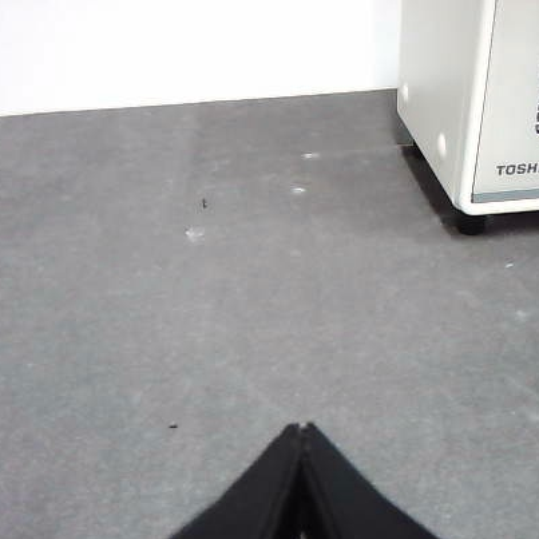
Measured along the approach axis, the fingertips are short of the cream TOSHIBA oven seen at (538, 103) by 26.1 centimeters.
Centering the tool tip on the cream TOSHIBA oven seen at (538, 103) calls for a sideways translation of 13.3 centimeters right.
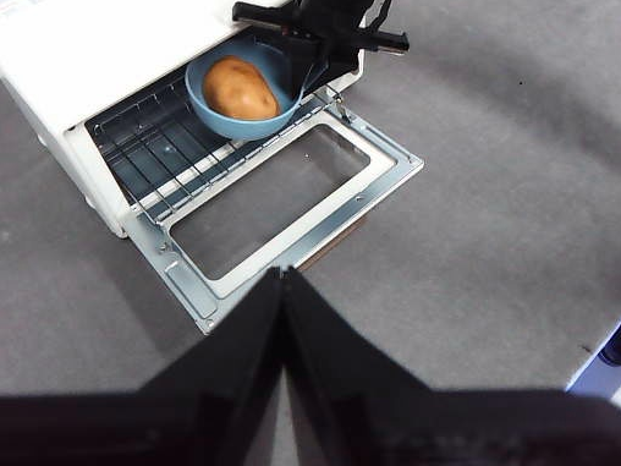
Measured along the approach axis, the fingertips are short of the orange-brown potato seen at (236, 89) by 43.8 centimeters.
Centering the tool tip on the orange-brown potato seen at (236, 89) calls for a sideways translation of 4.6 centimeters left.
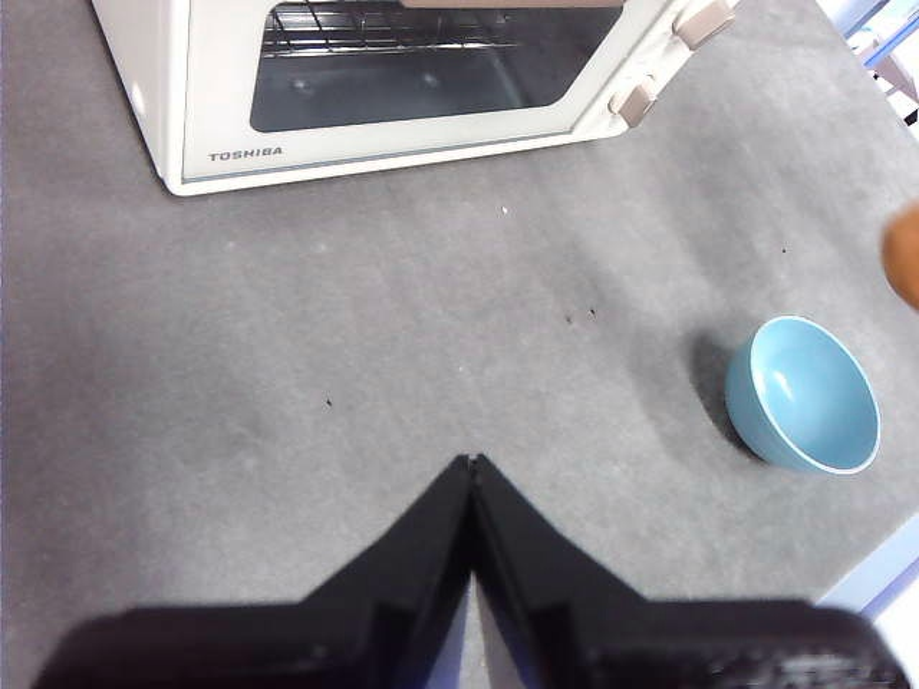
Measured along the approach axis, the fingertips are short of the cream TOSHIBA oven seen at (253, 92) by 23.8 centimeters.
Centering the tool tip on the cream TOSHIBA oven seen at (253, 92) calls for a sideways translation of 10.7 centimeters left.
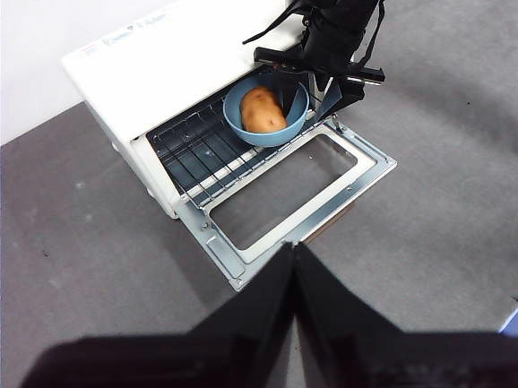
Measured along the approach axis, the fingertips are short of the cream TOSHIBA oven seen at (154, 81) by 40.2 centimeters.
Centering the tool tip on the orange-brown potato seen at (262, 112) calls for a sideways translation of 4.4 centimeters left.
